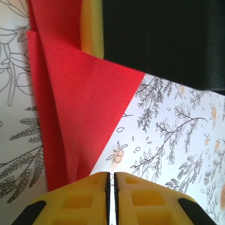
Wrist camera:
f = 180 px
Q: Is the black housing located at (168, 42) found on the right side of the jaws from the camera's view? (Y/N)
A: Y
